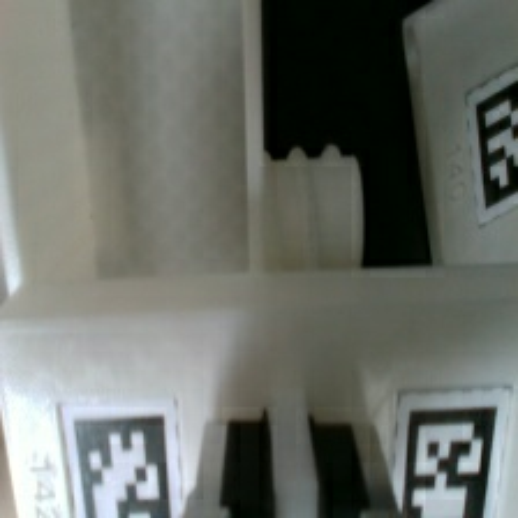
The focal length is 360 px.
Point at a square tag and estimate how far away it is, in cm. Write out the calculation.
Pixel: (123, 461)
Endpoints: (71, 463), (180, 461)
Apparent size = √((180 − 71)² + (463 − 461)²) = 109 px
Actual size ≈ 2.3 cm
Depth = focal length × actual size / apparent size = 360 × 2.3 / 109 = 7.6 cm
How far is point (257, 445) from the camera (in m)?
0.072
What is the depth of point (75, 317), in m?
0.072
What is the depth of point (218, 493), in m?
0.065
